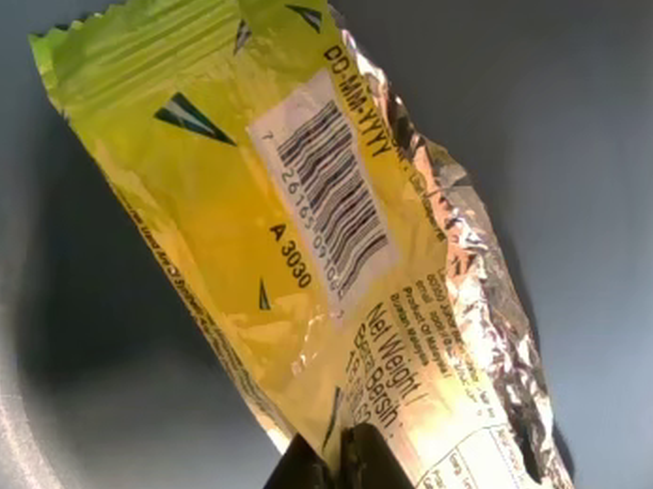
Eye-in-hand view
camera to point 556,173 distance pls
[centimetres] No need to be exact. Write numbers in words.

Eleven centimetres

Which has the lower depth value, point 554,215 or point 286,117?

Point 286,117

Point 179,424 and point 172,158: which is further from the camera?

Point 179,424

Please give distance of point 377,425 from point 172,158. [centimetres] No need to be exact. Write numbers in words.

Five centimetres

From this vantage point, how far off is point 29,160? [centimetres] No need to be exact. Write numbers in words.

Nine centimetres

